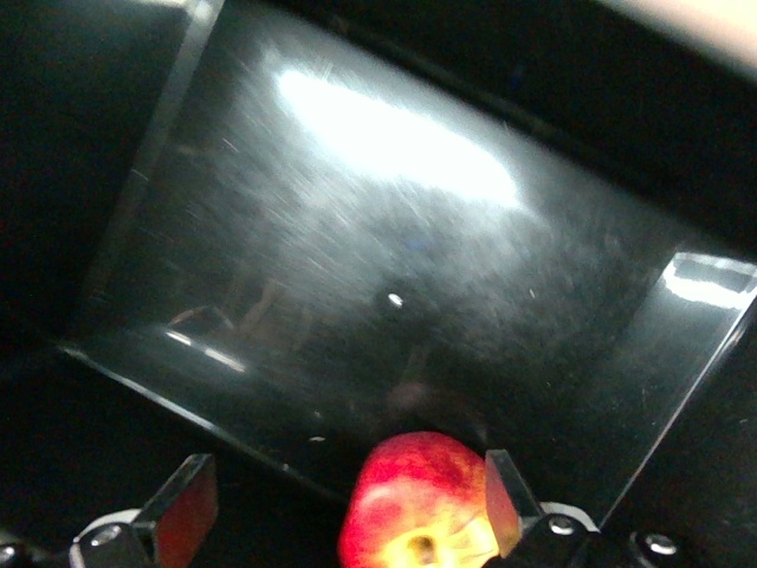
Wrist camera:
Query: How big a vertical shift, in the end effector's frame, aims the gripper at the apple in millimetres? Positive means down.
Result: 30
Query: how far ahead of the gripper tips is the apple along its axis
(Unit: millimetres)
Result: 16
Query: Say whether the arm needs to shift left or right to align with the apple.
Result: right
